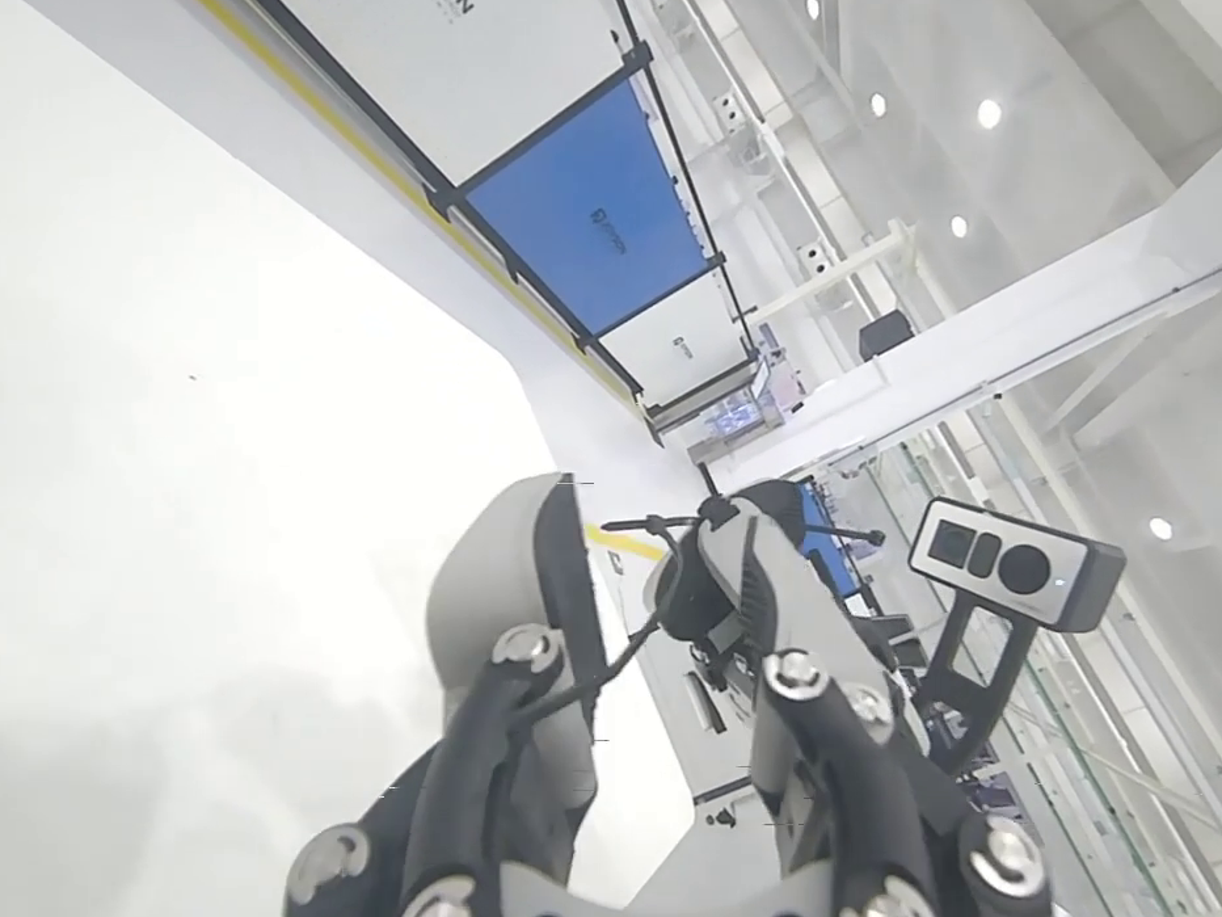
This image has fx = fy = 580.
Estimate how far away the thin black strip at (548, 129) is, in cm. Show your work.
Actual span ~ 69.3 cm
Edge pixels: (468, 194), (648, 49)
Span in pixels = sqrt((648 - 468)**2 + (194 - 49)**2) = 231 px
Distance = focal length * actual span / span in pixels = 580 * 69.3 / 231 = 174.0 cm
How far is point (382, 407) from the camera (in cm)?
41.7
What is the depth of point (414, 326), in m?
0.507
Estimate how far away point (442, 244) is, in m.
1.759
